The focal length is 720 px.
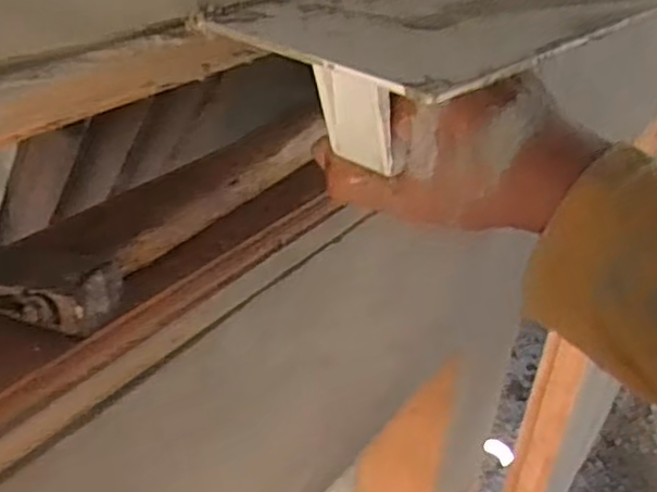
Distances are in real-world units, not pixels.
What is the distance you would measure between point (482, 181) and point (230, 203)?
0.14 m

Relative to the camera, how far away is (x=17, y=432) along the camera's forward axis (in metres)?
0.27

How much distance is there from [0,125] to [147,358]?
131mm

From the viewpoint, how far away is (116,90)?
25.6cm

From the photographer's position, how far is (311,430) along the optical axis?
1.700 ft

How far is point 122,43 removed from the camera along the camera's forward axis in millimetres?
248

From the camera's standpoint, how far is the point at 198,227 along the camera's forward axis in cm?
35.7

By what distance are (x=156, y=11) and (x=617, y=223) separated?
188 millimetres

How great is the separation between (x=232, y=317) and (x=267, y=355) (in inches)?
2.06

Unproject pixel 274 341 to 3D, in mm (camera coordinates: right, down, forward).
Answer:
(-31, 55, 412)

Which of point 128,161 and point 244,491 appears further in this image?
point 128,161

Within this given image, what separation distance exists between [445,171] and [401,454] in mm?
700

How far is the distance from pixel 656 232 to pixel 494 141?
69 mm

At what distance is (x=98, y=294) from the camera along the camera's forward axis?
0.29 metres

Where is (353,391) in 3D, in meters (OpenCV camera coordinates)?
(0.020, 0.115, 0.563)

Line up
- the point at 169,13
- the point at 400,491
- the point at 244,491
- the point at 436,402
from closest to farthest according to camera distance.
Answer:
the point at 169,13, the point at 244,491, the point at 436,402, the point at 400,491

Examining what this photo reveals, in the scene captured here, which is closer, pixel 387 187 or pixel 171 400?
pixel 387 187

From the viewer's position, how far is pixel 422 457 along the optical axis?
882 millimetres

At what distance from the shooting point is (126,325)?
314 millimetres

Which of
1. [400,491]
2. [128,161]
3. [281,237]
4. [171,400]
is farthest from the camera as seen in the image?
[400,491]

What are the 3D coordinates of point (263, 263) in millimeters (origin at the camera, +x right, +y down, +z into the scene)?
(-35, 9, 381)

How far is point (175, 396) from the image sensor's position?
0.34 metres
